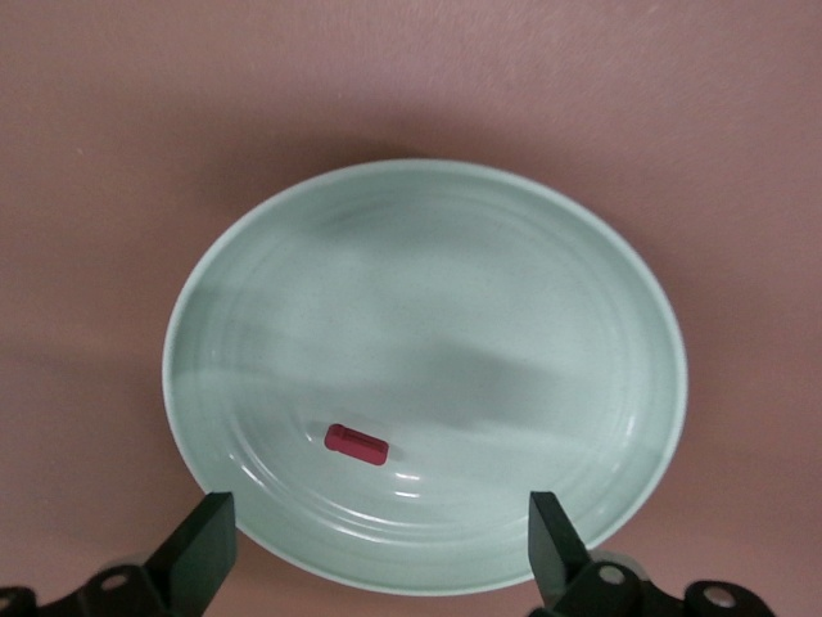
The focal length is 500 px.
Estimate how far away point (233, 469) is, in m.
0.215
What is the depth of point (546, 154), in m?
0.174
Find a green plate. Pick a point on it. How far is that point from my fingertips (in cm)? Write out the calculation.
Where the fingertips would meet: pixel (383, 502), depth: about 16.4 cm
Green plate: pixel (541, 257), depth: about 18.4 cm
Forward = object depth - fingertip depth = 18.4 - 16.4 = 2.0 cm
Right of the fingertips: about 5.7 cm
Down from the fingertips: about -8.3 cm
Straight-line distance = sqrt(forward^2 + right^2 + down^2) = sqrt(2.0^2 + 5.7^2 + (-8.3)^2) = 10.3 cm
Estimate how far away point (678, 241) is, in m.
0.184
